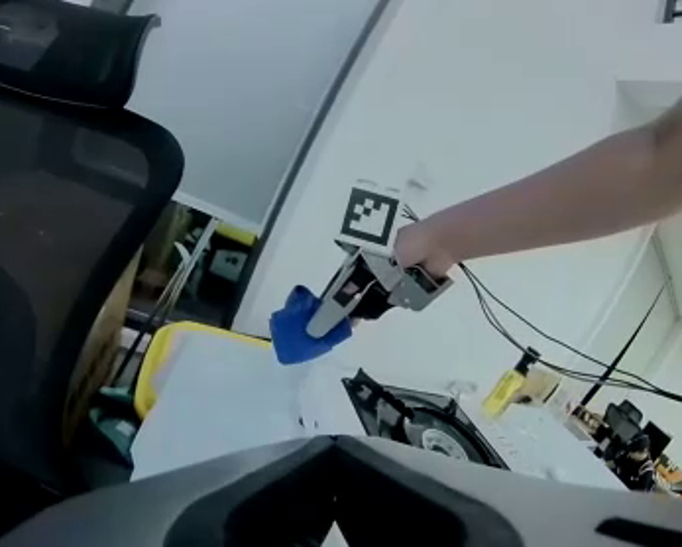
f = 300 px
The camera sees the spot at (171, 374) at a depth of 320mm.
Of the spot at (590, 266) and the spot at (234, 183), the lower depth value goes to the spot at (234, 183).
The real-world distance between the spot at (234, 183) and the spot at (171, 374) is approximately 1023mm.
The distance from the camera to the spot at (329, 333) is 360mm.
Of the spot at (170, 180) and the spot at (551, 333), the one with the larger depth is the spot at (551, 333).
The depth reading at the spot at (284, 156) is 1184mm.
